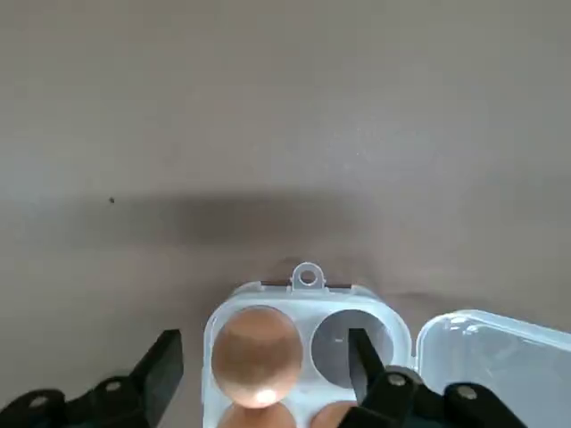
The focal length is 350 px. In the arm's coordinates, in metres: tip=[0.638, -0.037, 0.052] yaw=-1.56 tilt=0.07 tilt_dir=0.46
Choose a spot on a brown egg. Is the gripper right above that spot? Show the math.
Brown egg: at (260, 344)
Where the gripper would land: (268, 334)
Gap right in the image: about -0.003 m
Gap up in the image: about -0.004 m
Image right, in the arm's axes = (cos(yaw), sin(yaw)) = (cos(-1.56), sin(-1.56)) = (0.011, -1.000)
Image up, in the arm's axes = (-sin(yaw), cos(yaw)) = (1.000, 0.011)
Move = gap right * image right + gap up * image up = -0.003 * (0.011, -1.000) + (-0.004) * (1.000, 0.011) = (-0.004, 0.003) m
New position = tip + move = (0.638, -0.037) + (-0.004, 0.003) = (0.634, -0.034) m
Length of the move = sqrt((-0.004)^2 + 0.003^2) = 0.005 m
Lined up (within 0.02 m)? 0.005 < 0.02, so yes
